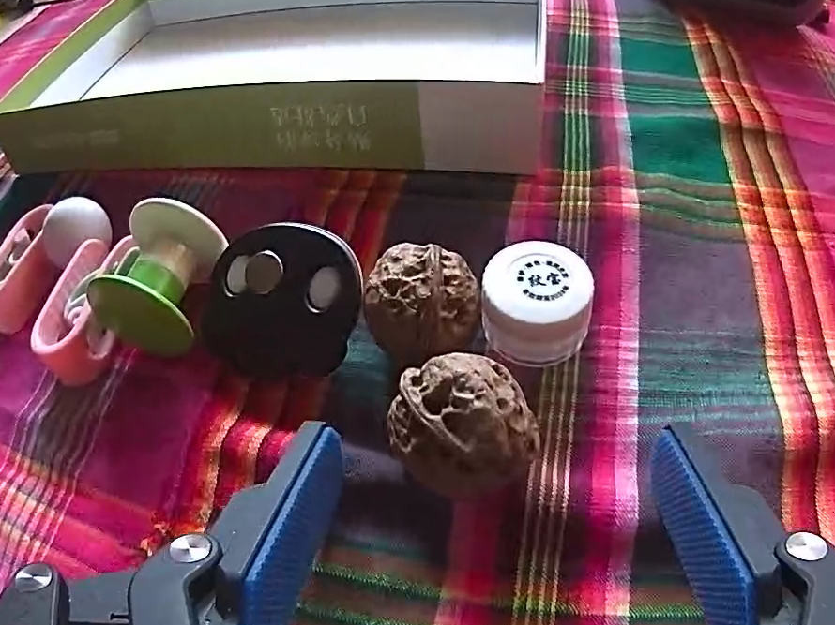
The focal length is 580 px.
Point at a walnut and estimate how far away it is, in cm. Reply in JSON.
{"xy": [461, 424], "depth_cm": 10.6}
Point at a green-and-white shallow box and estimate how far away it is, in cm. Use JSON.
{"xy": [383, 56], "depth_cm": 24.3}
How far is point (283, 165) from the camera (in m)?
0.190
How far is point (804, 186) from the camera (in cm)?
18.8
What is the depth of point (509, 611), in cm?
10.4
